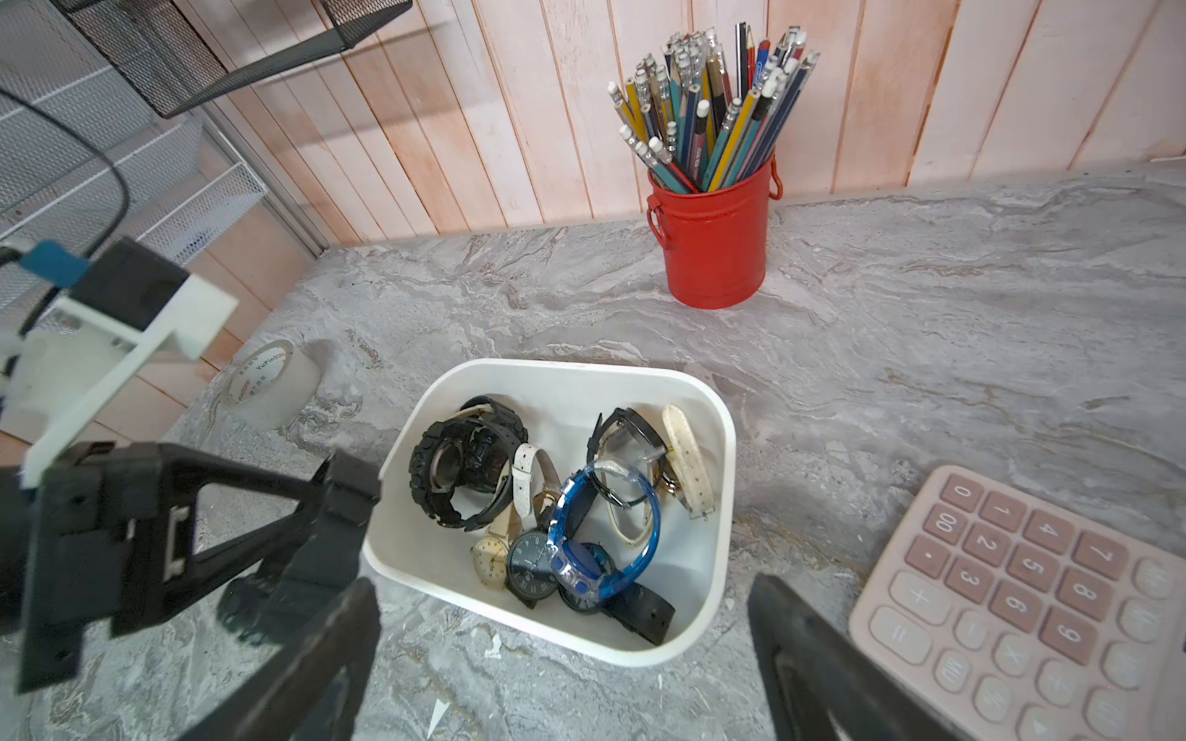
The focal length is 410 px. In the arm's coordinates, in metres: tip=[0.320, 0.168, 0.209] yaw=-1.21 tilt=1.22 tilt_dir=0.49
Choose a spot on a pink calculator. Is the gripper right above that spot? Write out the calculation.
Pink calculator: pixel (1027, 590)
Going straight down, the gripper lands at: (683, 702)
Error right in the image ≈ 0.175 m
Error up in the image ≈ 0.037 m
Image right, in the arm's axes = (cos(yaw), sin(yaw)) = (cos(-1.21), sin(-1.21)) = (0.353, -0.936)
Image up, in the arm's axes = (-sin(yaw), cos(yaw)) = (0.936, 0.353)
Move = error right × image right + error up × image up = 0.175 × (0.353, -0.936) + 0.037 × (0.936, 0.353) = (0.096, -0.151) m
Goal = tip + move = (0.320, 0.168) + (0.096, -0.151) = (0.416, 0.017) m
Length of the move = √(0.096² + (-0.151)²) = 0.179 m
Lined up (within 0.02 m)? 0.179 ≥ 0.02, so no
